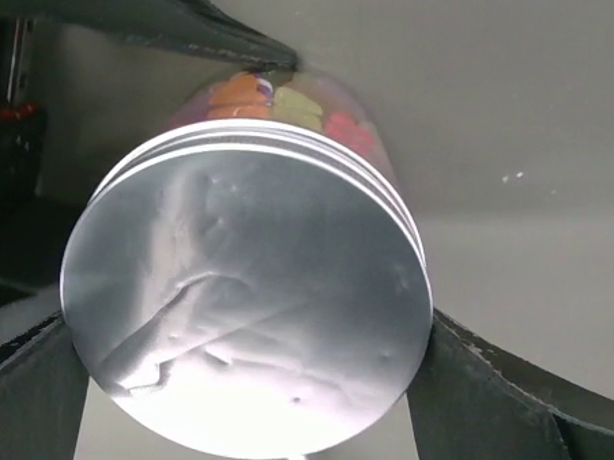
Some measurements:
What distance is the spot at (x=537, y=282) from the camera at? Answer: approx. 0.219 m
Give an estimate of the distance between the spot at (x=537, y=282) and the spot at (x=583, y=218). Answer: approx. 0.030 m
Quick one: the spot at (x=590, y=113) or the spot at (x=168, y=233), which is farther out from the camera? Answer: the spot at (x=590, y=113)
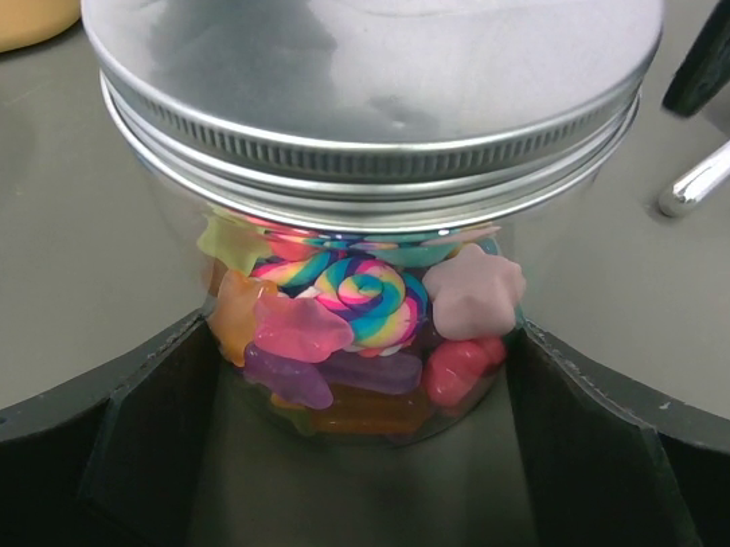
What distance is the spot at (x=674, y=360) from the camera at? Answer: approx. 0.144 m
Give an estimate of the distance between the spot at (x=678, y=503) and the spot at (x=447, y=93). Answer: approx. 0.060 m
